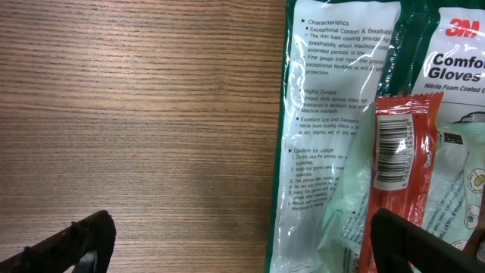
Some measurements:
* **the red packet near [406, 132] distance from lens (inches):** 4
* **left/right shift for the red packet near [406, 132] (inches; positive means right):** 3
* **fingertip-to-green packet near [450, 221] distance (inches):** 4
